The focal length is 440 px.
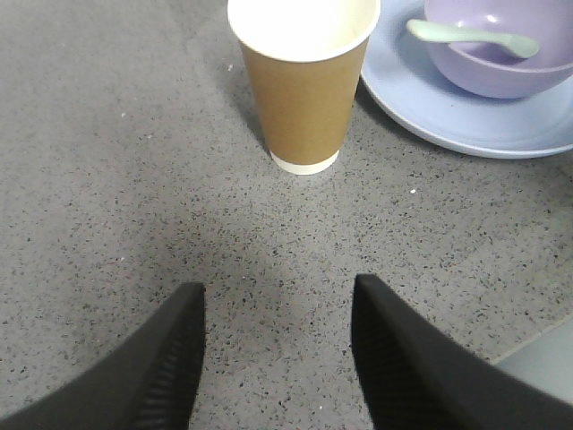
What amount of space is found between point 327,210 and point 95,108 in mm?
233

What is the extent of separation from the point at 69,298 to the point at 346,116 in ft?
0.749

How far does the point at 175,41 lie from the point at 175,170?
0.161 metres

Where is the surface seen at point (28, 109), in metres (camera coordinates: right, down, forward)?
(-0.225, -0.082, 0.410)

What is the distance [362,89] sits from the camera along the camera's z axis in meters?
0.388

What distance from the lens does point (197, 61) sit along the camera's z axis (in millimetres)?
426

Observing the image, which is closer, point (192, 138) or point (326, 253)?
point (326, 253)

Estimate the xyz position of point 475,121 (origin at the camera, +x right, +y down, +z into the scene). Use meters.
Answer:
(0.160, -0.061, 0.350)

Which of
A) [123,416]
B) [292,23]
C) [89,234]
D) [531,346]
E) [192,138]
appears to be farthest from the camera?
[192,138]

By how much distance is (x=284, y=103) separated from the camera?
0.276 meters

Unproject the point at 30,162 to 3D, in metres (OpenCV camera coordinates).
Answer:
(-0.204, -0.030, 0.376)

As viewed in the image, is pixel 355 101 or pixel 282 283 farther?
pixel 355 101

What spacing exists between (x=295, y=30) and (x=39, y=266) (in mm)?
248

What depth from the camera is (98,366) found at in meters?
0.077

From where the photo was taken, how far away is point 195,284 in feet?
0.367

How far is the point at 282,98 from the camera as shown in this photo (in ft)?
0.896

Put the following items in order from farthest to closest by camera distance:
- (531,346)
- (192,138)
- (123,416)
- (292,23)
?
(192,138), (292,23), (531,346), (123,416)

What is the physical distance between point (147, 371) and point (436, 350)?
2.01 inches

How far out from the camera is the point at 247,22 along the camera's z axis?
27.2 centimetres

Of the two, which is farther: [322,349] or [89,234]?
[89,234]

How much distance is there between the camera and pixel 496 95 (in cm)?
34.1

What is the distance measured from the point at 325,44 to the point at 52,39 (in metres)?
0.311

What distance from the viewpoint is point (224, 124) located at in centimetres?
38.0
